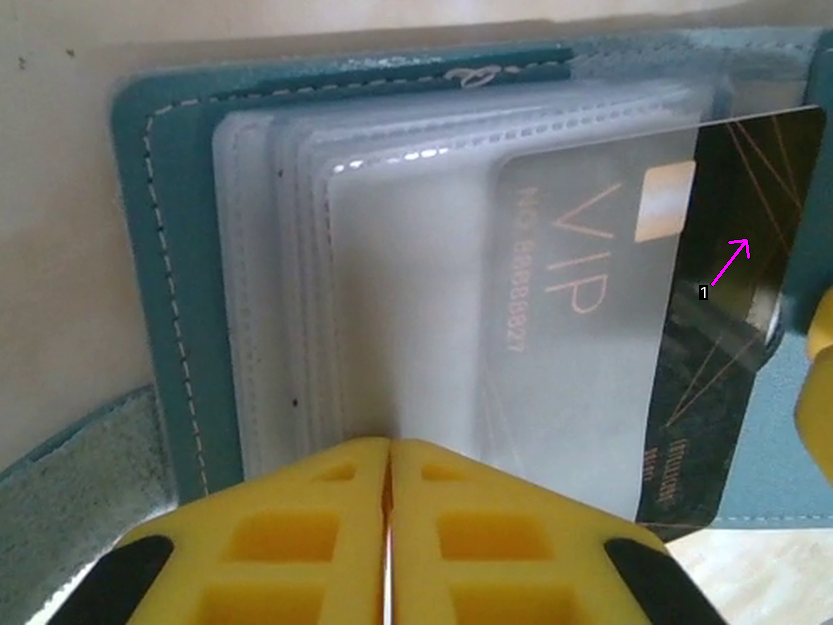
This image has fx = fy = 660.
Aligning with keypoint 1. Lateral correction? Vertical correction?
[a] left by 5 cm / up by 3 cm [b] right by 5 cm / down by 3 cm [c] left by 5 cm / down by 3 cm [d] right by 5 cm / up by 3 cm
d
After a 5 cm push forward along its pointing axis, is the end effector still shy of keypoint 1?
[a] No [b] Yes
a
